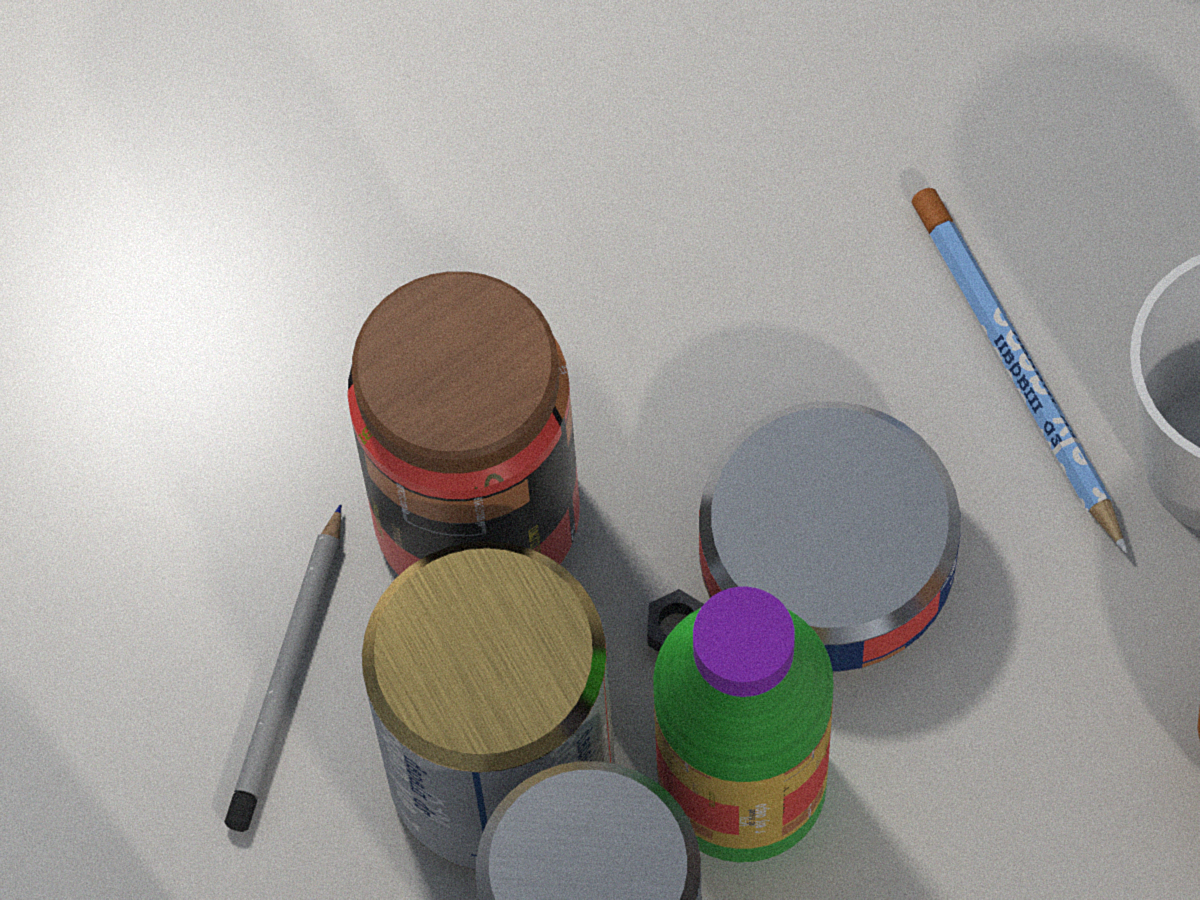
Q: Estimate the camera's range to the bottle at pixel x=744, y=724.
(A) 4.1 ft
(B) 2.2 ft
A: A
Q: Please determine how far apart the bottle at pixel x=744, y=724 and the jar at pixel x=463, y=420 are.
(A) 0.3 ft
(B) 0.4 ft
A: B
Q: Find out if the pencil at pixel x=1017, y=361 is farther than 9.5 ft from the camera
(A) Yes
(B) No
A: B
Q: Camera-to-jar at pixel x=463, y=420 range?
(A) 4.2 ft
(B) 1.4 ft
(C) 2.4 ft
A: A
